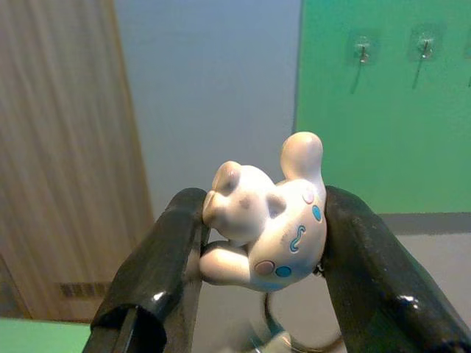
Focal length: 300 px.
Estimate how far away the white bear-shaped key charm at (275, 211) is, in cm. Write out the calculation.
Real size ≈ 3.3 cm
Endpoints: (203, 207), (324, 214)
Apparent size = sqrt((324 - 203)^2 + (214 - 207)^2) = 121 px
Depth = focal length * real size / apparent size = 300 * 3.3 / 121 = 8.2 cm
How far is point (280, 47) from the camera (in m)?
0.46
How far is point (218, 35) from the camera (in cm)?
45.5
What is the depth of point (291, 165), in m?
0.09
